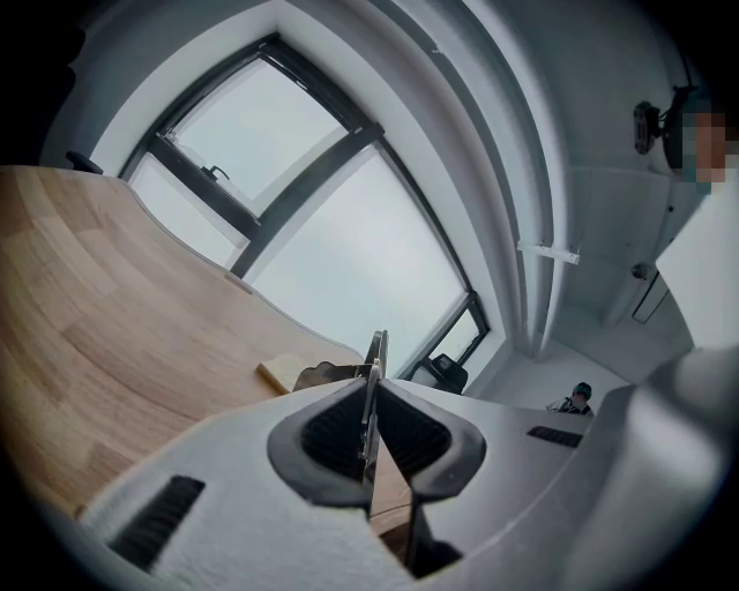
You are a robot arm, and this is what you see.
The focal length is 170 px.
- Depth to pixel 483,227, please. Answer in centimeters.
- 103 centimeters or so.
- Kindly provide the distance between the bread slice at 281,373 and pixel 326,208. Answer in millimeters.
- Around 898 millimeters, point to point.
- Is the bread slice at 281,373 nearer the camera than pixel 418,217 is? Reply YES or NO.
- YES.
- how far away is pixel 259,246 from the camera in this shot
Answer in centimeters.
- 77 centimeters.
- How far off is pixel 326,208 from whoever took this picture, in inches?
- The camera is 37 inches from pixel 326,208.
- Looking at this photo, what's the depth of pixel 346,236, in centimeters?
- Roughly 104 centimeters.
